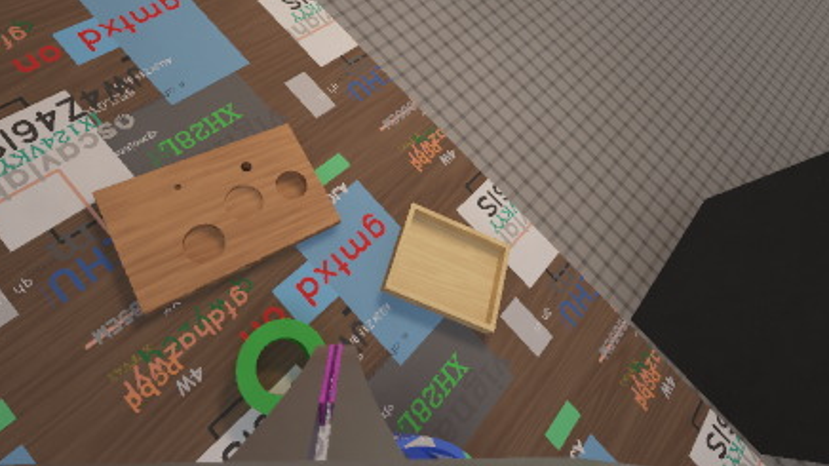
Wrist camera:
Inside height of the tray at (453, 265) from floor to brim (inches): 0.4 inches
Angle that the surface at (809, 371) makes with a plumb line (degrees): 0°
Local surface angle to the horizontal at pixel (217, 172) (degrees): 0°
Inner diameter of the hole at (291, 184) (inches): 0.9 inches
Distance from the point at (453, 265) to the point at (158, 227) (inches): 8.0 inches
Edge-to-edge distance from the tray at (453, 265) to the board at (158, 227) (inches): 1.7 inches
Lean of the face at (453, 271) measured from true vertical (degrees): 90°
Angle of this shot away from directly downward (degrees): 27°
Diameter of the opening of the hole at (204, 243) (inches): 1.0 inches
